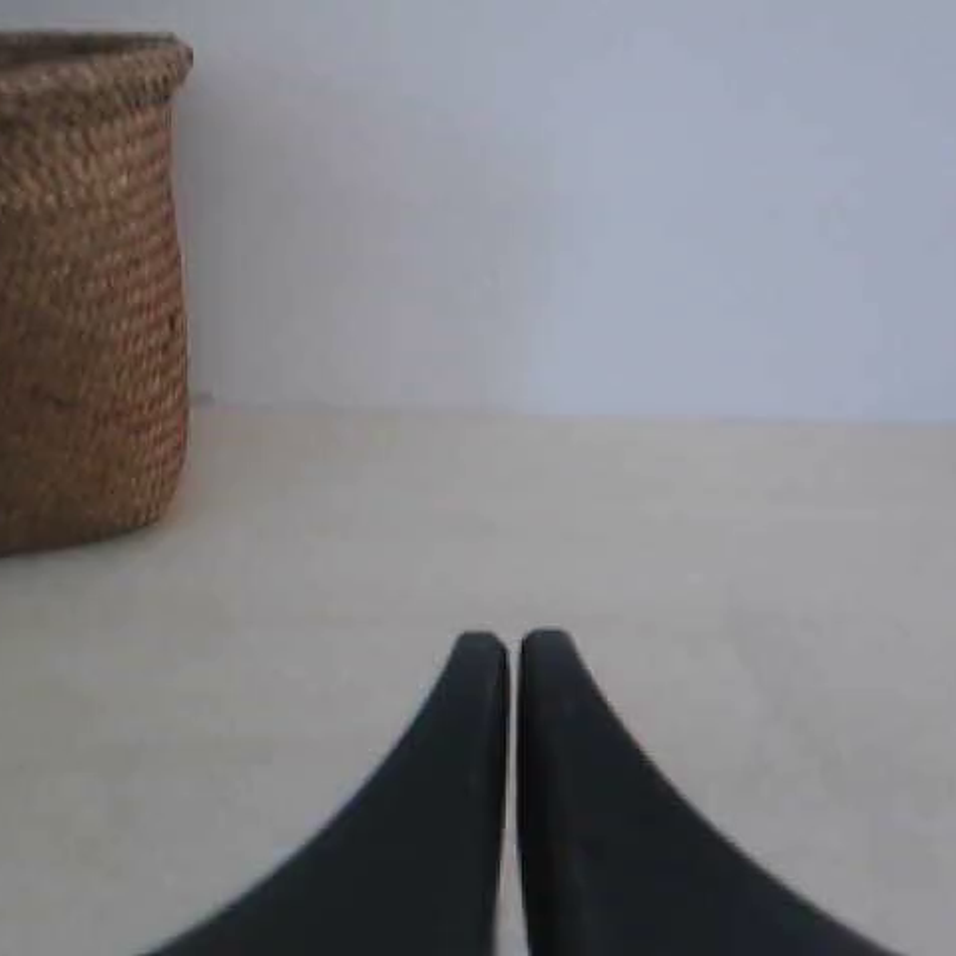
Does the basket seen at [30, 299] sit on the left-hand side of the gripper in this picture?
yes
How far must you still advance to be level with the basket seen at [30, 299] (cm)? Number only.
34.9
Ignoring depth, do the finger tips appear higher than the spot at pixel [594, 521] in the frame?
no
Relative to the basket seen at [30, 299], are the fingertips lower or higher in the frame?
lower
